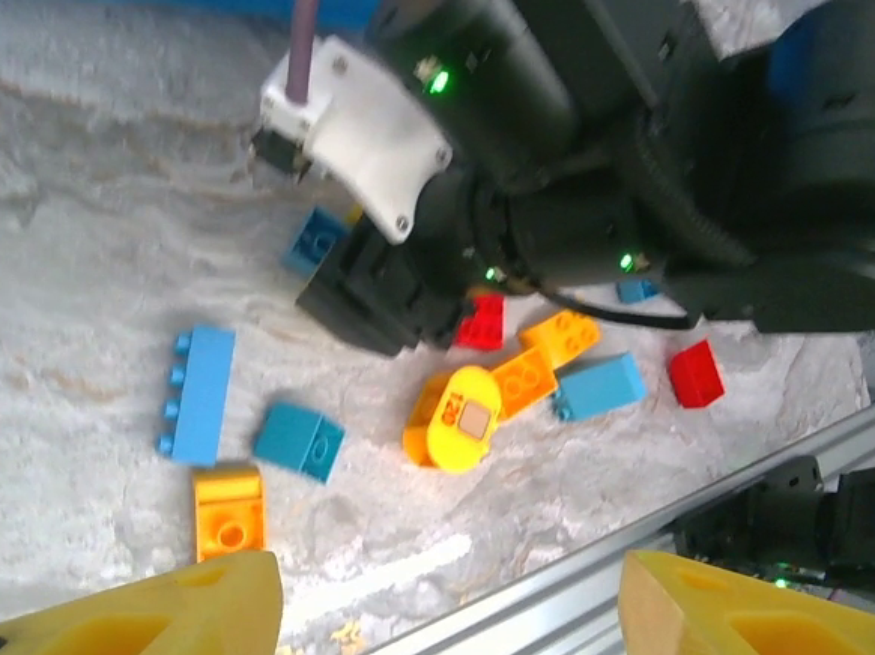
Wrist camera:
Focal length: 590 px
If the wrist camera were remounted upside down, on which side of the gripper would the long blue brick at (199, 394) show up in its photos, left or right?
Answer: right
If the image centre were the origin and the x-axis pointed right, would the teal block at (299, 440)'s x value be positive or negative?
Answer: negative
